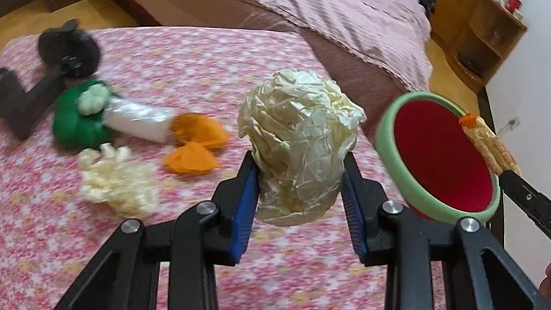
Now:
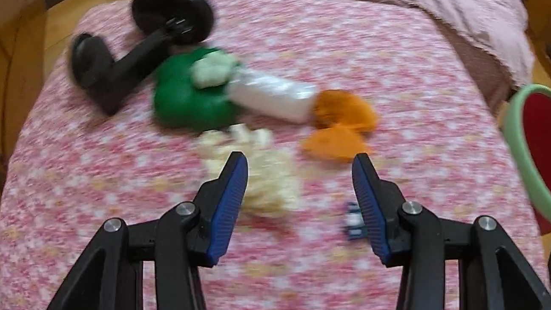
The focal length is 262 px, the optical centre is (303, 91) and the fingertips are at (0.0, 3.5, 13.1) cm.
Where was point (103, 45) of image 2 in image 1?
[16, 79]
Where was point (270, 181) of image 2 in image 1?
[129, 188]
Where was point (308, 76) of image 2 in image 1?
[174, 102]
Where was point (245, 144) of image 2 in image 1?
[111, 159]
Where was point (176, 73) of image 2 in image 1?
[68, 103]
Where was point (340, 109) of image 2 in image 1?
[192, 129]
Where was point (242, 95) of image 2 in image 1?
[112, 120]
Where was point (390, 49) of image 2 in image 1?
[256, 73]
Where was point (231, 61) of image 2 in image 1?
[107, 91]
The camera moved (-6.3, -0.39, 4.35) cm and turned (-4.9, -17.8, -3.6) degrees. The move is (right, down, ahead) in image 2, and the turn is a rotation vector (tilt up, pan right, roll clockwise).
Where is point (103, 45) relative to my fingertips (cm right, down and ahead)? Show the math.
In image 1: (16, 79)
Lens distortion: too large to triangulate
Estimated depth: about 19.5 cm
Right of the camera: about -19.2 cm
Down from the camera: about -4.4 cm
Offset = (right, down, depth) - fingertips = (-19.2, -4.4, 19.5) - (0.0, 3.5, 13.1) = (-19.2, -7.9, 6.4) cm
Between the fingers? no
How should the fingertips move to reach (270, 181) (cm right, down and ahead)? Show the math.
In image 1: (129, 188)
Lens distortion: too large to triangulate
Estimated depth: about 16.1 cm
Right of the camera: about -2.1 cm
Down from the camera: about 5.8 cm
Offset = (right, down, depth) - fingertips = (-2.1, 5.8, 16.1) - (0.0, 3.5, 13.1) = (-2.1, 2.3, 3.0) cm
Between the fingers? no
